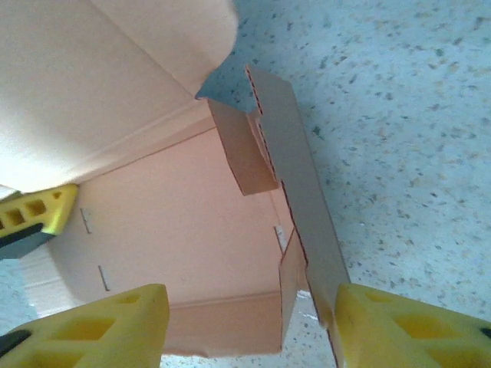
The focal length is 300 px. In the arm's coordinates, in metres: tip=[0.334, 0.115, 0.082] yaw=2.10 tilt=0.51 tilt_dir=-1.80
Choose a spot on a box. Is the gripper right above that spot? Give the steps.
Box: pixel (185, 218)
Going straight down, the gripper lands at: (302, 237)
Gap right in the image ≈ -0.072 m
Gap up in the image ≈ 0.005 m
Image right, in the arm's axes = (cos(yaw), sin(yaw)) = (cos(2.10), sin(2.10)) = (-0.505, 0.863)
Image up, in the arm's axes = (-sin(yaw), cos(yaw)) = (-0.863, -0.505)
Move = gap right · image right + gap up · image up = -0.072 · (-0.505, 0.863) + 0.005 · (-0.863, -0.505) = (0.032, -0.065) m
New position = tip + move = (0.334, 0.115) + (0.032, -0.065) = (0.366, 0.050) m
Distance to move = √(0.032² + (-0.065)²) = 0.072 m
Lined up (within 0.02 m)? 0.072 ≥ 0.02, so no
